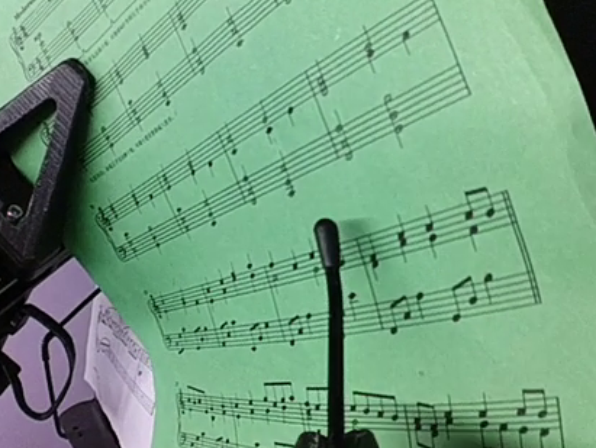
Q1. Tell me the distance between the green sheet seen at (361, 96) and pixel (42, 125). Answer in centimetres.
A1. ~13.7 centimetres

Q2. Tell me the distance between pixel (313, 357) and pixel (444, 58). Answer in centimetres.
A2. ~9.6 centimetres

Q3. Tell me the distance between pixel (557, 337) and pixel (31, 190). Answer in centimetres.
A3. ~20.0 centimetres

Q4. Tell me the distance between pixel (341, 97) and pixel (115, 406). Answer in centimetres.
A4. ~25.0 centimetres

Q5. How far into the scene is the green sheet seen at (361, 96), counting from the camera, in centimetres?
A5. I'd say 11.2 centimetres.

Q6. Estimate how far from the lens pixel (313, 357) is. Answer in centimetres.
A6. Around 14.9 centimetres.

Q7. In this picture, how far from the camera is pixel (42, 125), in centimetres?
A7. About 18.1 centimetres.

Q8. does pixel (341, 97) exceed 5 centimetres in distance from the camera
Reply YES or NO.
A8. YES

